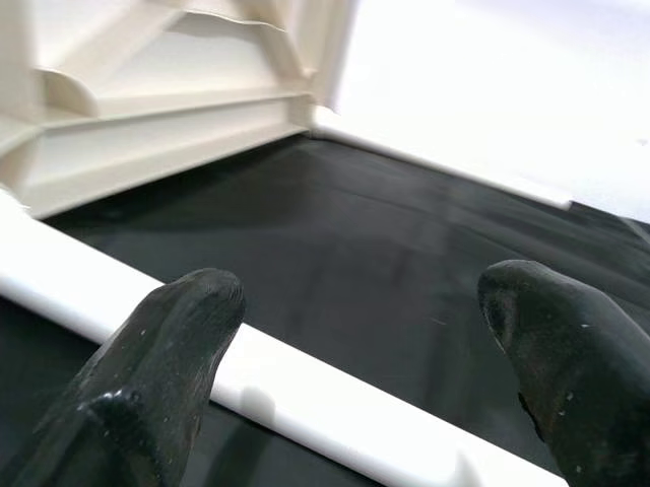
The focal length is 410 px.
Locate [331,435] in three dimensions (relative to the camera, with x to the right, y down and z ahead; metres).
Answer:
(0.003, 0.080, 0.166)

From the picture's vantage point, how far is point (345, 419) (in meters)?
0.168

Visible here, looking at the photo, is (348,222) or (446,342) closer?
(446,342)

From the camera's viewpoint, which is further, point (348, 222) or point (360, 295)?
point (348, 222)

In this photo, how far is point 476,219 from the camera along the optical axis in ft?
1.535

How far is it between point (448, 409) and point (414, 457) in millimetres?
48

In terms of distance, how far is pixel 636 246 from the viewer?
1.618 ft

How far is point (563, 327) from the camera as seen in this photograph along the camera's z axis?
7.1cm

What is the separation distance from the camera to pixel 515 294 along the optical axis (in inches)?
3.45

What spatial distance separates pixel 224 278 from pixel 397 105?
1.929 ft

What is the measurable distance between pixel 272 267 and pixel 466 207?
0.980 feet

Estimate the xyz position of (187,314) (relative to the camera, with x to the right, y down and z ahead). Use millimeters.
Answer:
(-24, 13, 73)

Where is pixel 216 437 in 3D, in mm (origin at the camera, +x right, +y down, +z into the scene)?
(-46, 84, 174)

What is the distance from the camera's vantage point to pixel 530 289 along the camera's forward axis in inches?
3.24

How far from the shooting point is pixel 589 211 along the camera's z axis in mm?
583

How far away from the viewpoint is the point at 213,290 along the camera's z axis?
84 mm

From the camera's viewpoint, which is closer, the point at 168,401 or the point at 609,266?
the point at 168,401

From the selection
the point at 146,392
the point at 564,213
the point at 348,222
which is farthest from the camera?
the point at 564,213

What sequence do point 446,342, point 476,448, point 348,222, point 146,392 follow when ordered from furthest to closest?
point 348,222, point 446,342, point 476,448, point 146,392

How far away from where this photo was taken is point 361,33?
0.593 meters

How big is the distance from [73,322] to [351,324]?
0.487 feet

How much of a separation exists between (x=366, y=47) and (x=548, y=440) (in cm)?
61.4
